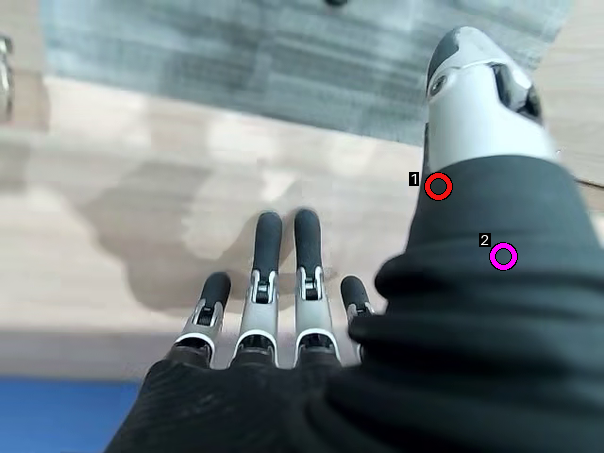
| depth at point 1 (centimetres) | 16.6 |
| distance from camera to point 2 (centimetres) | 11.3 |
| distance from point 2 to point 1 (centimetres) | 6.2 |
